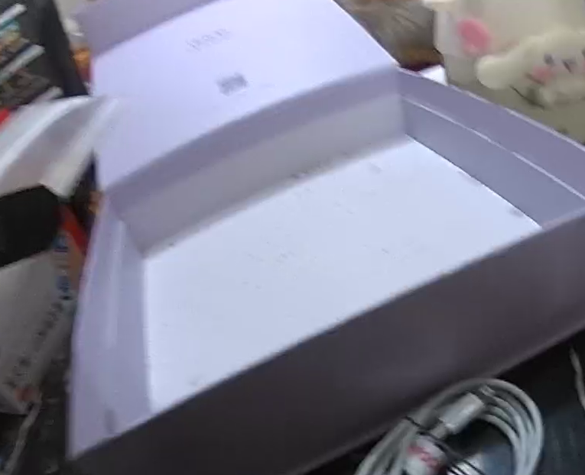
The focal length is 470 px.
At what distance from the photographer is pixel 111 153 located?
0.330m

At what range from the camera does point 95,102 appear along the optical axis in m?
0.138

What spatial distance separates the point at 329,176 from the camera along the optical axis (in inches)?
12.82

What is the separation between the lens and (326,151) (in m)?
0.338

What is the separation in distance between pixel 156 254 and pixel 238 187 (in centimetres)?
7.3

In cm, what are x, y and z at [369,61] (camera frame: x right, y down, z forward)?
(4.9, -13.1, 32.7)

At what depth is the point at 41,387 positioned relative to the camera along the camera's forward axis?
263mm

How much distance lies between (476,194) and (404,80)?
11.0 centimetres

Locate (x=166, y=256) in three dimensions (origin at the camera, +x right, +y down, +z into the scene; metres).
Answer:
(-0.087, 0.010, 0.316)

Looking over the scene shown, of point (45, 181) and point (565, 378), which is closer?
point (45, 181)

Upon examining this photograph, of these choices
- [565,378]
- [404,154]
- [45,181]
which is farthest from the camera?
[404,154]

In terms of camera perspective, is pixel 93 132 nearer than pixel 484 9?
Yes

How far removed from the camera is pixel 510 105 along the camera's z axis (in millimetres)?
232

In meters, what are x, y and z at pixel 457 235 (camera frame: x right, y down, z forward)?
(0.083, -0.003, 0.230)

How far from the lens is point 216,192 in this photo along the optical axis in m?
0.331

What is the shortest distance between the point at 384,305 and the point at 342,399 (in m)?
0.036

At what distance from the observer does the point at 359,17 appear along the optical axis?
462 millimetres

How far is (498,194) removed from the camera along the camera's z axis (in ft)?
0.813

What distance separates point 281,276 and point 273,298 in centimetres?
1.6

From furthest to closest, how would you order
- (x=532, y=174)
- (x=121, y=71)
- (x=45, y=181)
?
1. (x=121, y=71)
2. (x=532, y=174)
3. (x=45, y=181)

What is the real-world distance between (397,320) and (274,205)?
0.195 m

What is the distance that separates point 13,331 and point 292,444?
0.208 meters
